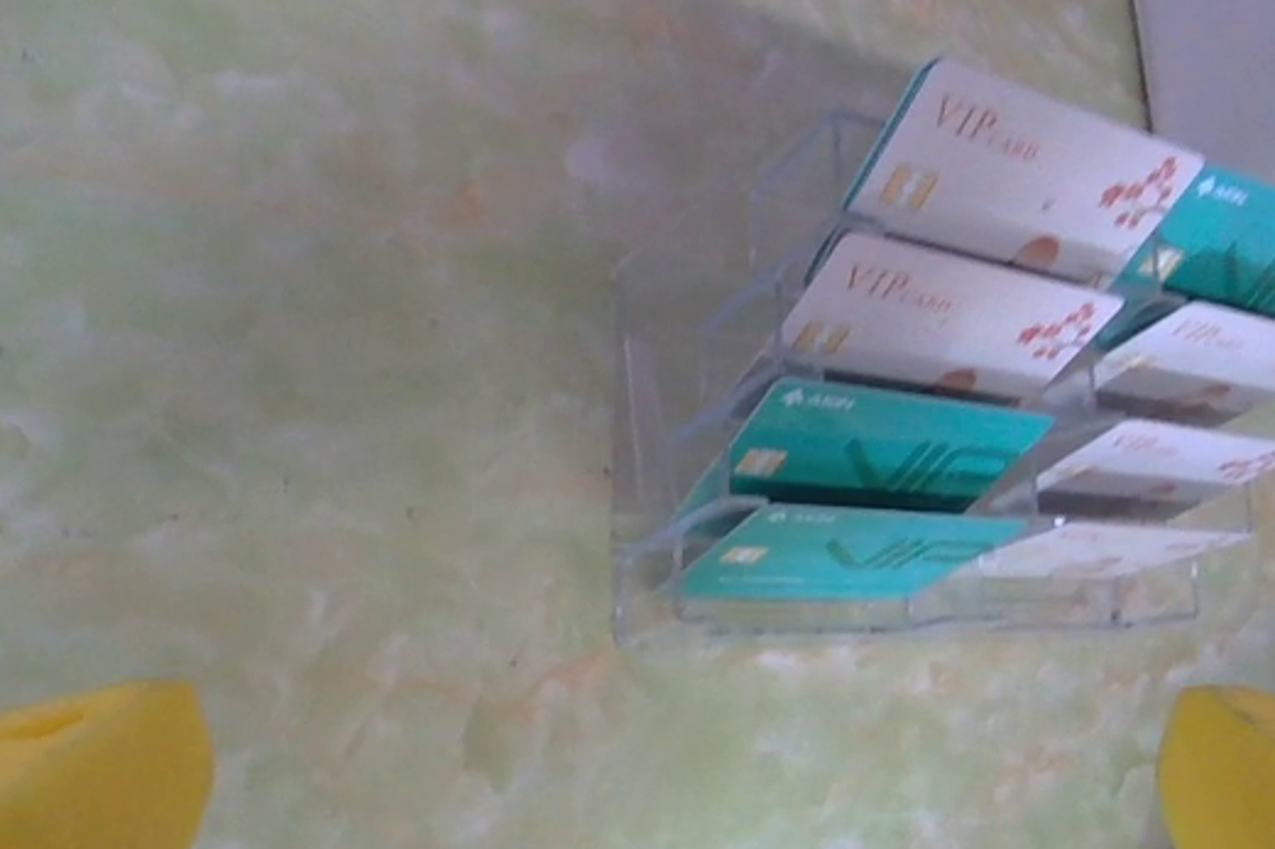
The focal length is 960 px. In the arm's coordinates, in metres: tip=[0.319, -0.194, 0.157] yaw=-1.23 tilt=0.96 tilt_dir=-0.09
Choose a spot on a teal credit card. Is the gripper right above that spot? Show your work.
Teal credit card: at (794, 554)
Spot straight below the gripper: (354, 684)
Error right in the image ≈ 0.096 m
Error up in the image ≈ 0.033 m
Image right, in the arm's axes = (cos(yaw), sin(yaw)) = (cos(-1.23), sin(-1.23)) = (0.334, -0.942)
Image up, in the arm's axes = (-sin(yaw), cos(yaw)) = (0.942, 0.334)
Move = error right × image right + error up × image up = 0.096 × (0.334, -0.942) + 0.033 × (0.942, 0.334) = (0.063, -0.079) m
Goal = tip + move = (0.319, -0.194) + (0.063, -0.079) = (0.382, -0.273) m
Length of the move = √(0.063² + (-0.079)²) = 0.101 m
Lined up (within 0.02 m)? 0.101 ≥ 0.02, so no
